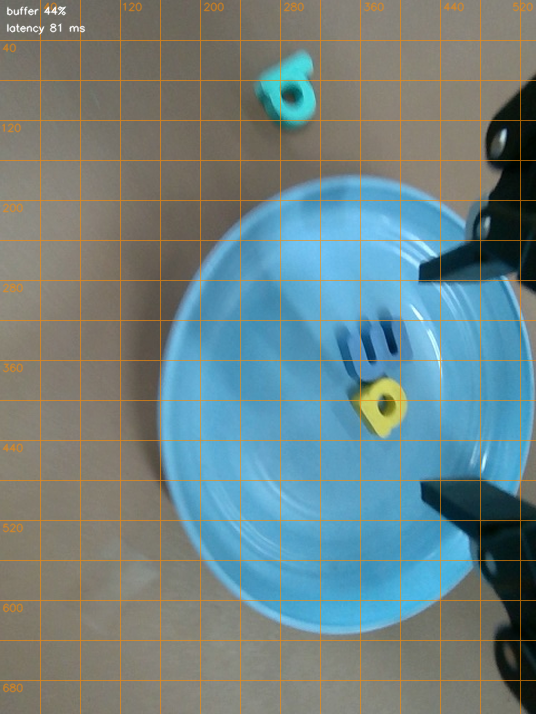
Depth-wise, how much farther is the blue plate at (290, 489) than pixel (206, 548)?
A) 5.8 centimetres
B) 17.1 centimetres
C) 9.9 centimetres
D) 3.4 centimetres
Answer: D)
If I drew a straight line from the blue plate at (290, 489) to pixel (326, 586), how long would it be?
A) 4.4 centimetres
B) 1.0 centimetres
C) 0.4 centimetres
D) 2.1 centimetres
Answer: A)
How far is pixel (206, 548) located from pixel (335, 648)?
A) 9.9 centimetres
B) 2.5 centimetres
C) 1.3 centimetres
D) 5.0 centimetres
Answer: A)
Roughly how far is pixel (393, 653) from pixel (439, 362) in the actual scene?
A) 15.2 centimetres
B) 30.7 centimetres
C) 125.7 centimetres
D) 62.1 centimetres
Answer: A)
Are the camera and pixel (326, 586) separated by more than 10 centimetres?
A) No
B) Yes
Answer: B)
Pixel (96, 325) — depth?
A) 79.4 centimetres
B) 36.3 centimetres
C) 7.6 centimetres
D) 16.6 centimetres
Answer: D)
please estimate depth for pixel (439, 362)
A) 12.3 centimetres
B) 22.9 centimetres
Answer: B)
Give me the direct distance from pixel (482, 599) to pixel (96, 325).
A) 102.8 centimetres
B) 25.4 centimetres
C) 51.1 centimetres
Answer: B)
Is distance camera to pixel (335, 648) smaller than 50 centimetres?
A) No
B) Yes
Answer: B)
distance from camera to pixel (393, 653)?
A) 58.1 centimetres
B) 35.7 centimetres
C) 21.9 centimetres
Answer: C)
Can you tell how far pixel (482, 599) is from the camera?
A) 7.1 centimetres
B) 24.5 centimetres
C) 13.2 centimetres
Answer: B)
